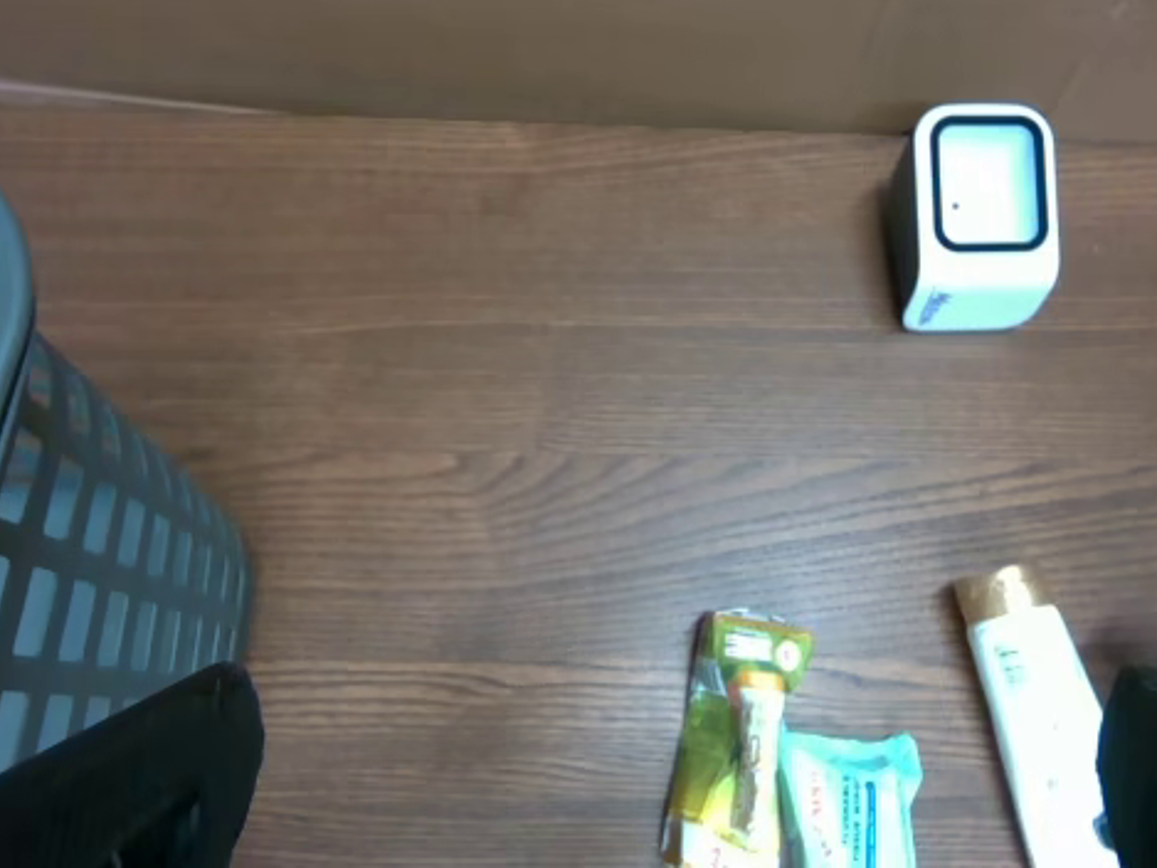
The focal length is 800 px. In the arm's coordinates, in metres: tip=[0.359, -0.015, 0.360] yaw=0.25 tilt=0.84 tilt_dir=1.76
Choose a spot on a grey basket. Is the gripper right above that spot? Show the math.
Grey basket: at (62, 575)
Where the gripper would land: (613, 739)
Offset right in the picture ~ -0.184 m
Offset up in the picture ~ 0.045 m
Picture right, in the arm's axes = (cos(yaw), sin(yaw)) = (cos(0.25), sin(0.25)) = (0.969, 0.247)
Picture up, in the arm's axes = (-sin(yaw), cos(yaw)) = (-0.247, 0.969)
Move = offset right * picture right + offset up * picture up = -0.184 * (0.969, 0.247) + 0.045 * (-0.247, 0.969) = (-0.189, -0.002) m
Goal = tip + move = (0.359, -0.015) + (-0.189, -0.002) = (0.170, -0.017) m
Distance to move = sqrt((-0.189)**2 + (-0.002)**2) = 0.189 m
Lined up (within 0.02 m)? 0.189 >= 0.02, so no
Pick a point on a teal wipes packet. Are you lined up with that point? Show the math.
Teal wipes packet: at (847, 780)
Where the gripper would land: (613, 739)
Offset right in the picture ~ 0.119 m
Offset up in the picture ~ -0.019 m
Picture right, in the arm's axes = (cos(yaw), sin(yaw)) = (cos(0.25), sin(0.25)) = (0.969, 0.247)
Picture up, in the arm's axes = (-sin(yaw), cos(yaw)) = (-0.247, 0.969)
Move = offset right * picture right + offset up * picture up = 0.119 * (0.969, 0.247) + (-0.019) * (-0.247, 0.969) = (0.120, 0.011) m
Goal = tip + move = (0.359, -0.015) + (0.120, 0.011) = (0.479, -0.004) m
Distance to move = sqrt(0.120**2 + 0.011**2) = 0.121 m
Lined up (within 0.02 m)? 0.121 >= 0.02, so no
